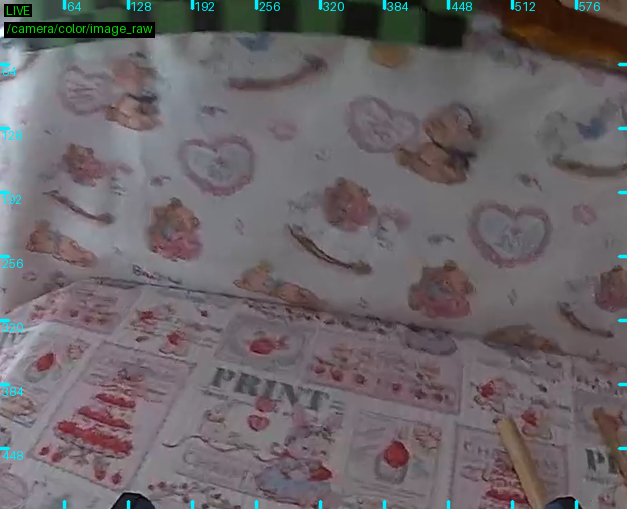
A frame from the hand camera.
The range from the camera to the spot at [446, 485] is 173 millimetres.
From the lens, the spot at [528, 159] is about 185 millimetres away.
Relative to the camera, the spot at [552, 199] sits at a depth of 191 millimetres.
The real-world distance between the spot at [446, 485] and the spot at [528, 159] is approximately 136 millimetres.
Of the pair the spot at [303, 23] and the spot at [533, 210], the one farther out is the spot at [533, 210].
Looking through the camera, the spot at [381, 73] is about 179 millimetres away.
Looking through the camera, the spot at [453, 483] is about 174 millimetres away.
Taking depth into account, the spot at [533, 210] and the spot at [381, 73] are 86 millimetres apart.
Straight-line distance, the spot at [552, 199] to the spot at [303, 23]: 122 millimetres.
